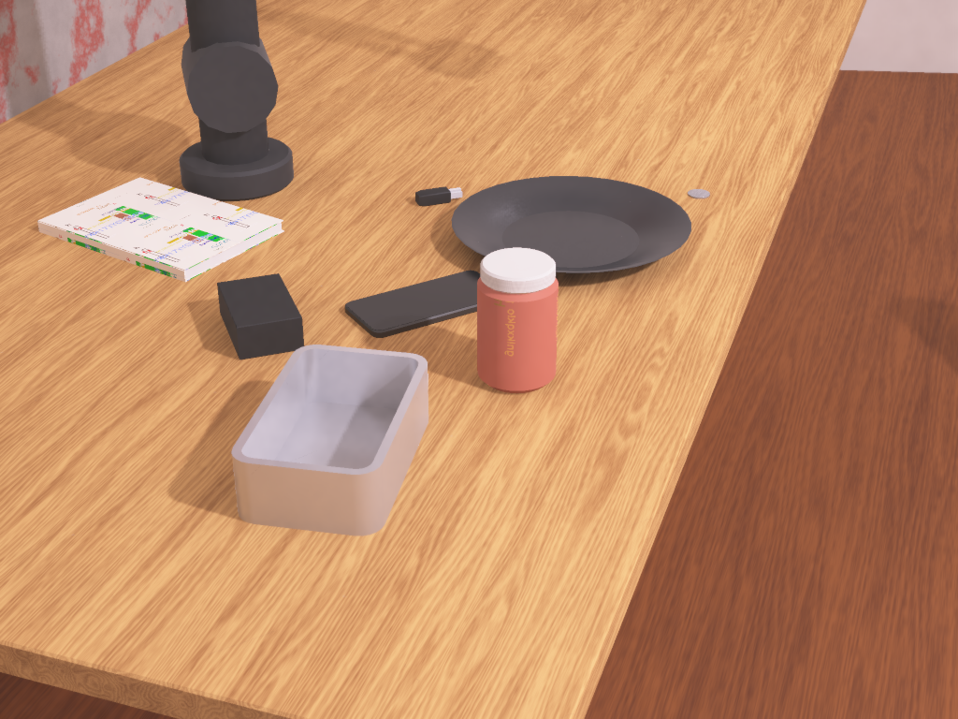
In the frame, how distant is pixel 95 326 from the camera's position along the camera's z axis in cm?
133.9

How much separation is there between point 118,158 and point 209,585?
2.845 ft

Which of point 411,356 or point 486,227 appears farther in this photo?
point 486,227

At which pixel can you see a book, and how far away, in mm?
(161, 227), 1506 mm

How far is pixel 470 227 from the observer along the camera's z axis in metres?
1.50

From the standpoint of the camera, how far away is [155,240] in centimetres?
147.8

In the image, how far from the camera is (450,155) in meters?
1.73

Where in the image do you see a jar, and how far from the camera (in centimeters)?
[516,320], 118.6 centimeters

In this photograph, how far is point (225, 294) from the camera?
4.332 feet

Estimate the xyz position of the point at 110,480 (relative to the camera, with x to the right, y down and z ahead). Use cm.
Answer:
(-29.1, 9.6, 111.1)

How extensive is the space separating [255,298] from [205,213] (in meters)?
0.26

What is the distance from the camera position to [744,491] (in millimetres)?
2372

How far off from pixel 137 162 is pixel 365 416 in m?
0.68

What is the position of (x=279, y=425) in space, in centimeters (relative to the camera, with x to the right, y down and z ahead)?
(-16.2, 5.3, 113.5)

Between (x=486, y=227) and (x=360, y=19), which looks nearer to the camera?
(x=486, y=227)

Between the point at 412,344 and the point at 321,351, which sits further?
the point at 412,344

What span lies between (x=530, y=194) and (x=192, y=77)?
0.39 metres

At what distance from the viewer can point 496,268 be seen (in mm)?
1188

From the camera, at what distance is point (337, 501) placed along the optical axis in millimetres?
1034
